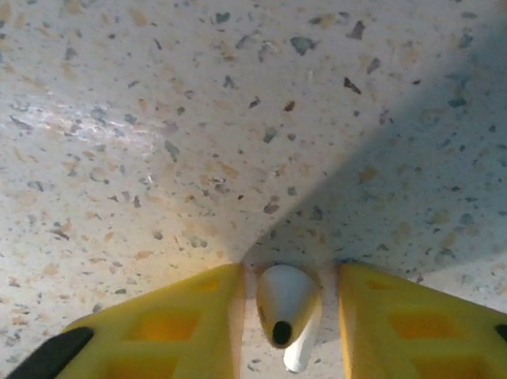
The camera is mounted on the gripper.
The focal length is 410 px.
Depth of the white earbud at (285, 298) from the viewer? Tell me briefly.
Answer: The estimated depth of the white earbud at (285, 298) from the camera is 8.4 centimeters.
